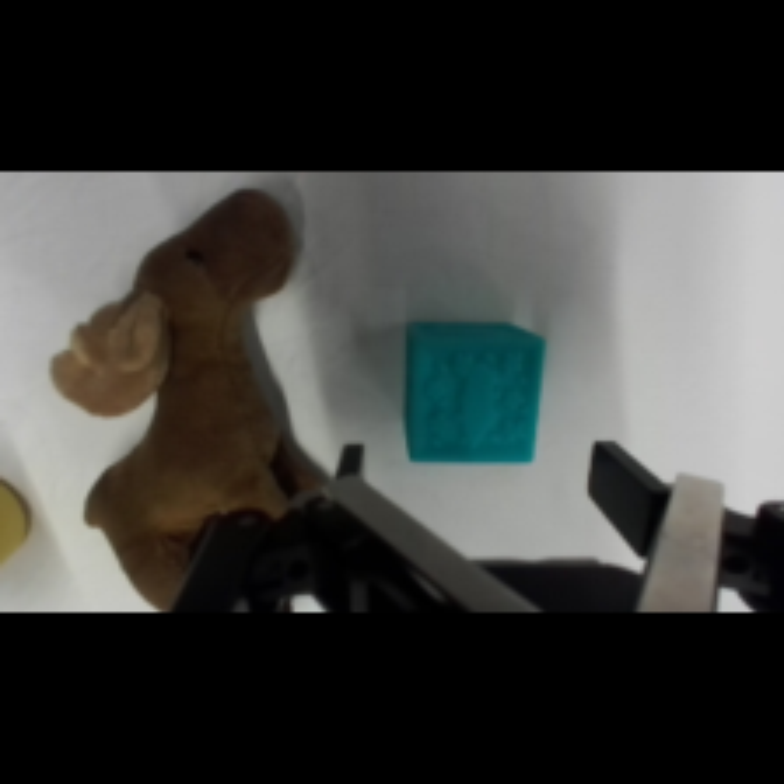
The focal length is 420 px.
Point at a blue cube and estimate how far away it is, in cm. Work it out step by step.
Location: (474, 390)
Edge pixels: (407, 393), (540, 393)
Apparent size = 540 - 407 = 133 px
True size ≈ 5.3 cm
Distance = focal length · true size / apparent size = 420 · 5.3 / 133 = 16.7 cm
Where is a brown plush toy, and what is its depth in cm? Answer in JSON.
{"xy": [215, 446], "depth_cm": 17.9}
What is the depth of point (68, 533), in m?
0.242
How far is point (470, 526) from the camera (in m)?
0.242
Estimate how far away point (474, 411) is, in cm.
17.1
